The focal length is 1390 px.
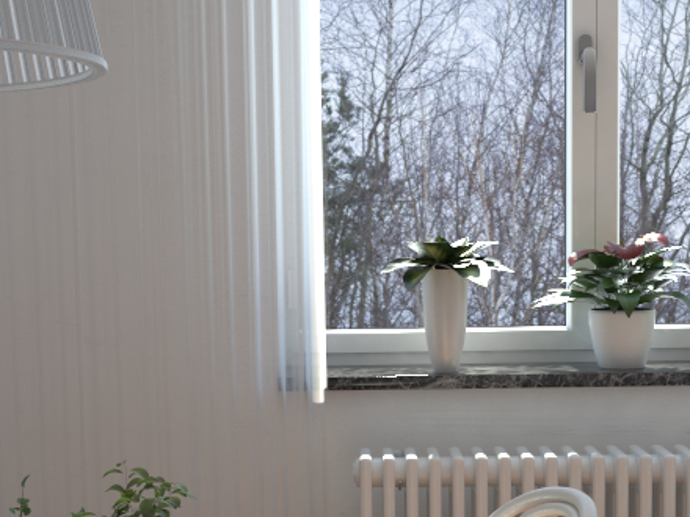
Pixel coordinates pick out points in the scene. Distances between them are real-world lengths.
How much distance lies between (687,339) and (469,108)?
2.50 feet

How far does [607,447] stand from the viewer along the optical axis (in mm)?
3074

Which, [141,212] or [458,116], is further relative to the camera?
[458,116]

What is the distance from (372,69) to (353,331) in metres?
0.63

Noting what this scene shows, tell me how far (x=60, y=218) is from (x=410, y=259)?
0.80 metres

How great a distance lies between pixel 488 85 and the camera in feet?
11.2

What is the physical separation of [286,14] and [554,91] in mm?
729

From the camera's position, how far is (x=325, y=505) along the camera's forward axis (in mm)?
3098

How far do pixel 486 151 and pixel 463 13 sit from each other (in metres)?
0.33

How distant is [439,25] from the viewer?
3409mm

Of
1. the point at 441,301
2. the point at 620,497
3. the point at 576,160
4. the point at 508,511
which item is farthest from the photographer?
the point at 576,160

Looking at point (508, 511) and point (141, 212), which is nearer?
point (508, 511)

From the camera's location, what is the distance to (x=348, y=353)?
340 cm

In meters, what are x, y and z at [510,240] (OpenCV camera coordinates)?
(0.40, -0.04, 3.42)

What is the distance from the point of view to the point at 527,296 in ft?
11.2

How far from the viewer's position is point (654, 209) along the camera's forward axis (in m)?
3.42

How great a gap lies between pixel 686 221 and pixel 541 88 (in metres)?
0.47

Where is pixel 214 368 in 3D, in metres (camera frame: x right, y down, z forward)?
(-0.29, 0.25, 3.10)

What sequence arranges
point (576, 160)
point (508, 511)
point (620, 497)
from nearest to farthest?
point (508, 511) → point (620, 497) → point (576, 160)

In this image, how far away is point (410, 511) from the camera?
2957 mm

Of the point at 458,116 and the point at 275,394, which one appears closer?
the point at 275,394

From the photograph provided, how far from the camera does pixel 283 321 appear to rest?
3.09 meters

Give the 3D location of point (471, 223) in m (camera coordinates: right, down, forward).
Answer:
(0.31, -0.08, 3.42)
